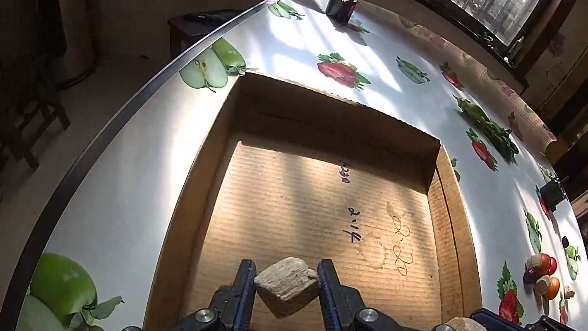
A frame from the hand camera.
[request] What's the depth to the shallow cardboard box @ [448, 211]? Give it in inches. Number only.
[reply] 7.9
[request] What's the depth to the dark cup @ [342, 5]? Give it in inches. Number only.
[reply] 15.9
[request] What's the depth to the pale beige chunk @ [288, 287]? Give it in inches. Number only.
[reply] 4.3
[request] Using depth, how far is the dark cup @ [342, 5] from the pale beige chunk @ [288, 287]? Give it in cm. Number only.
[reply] 54.2
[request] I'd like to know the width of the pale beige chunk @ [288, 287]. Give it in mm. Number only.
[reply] 27
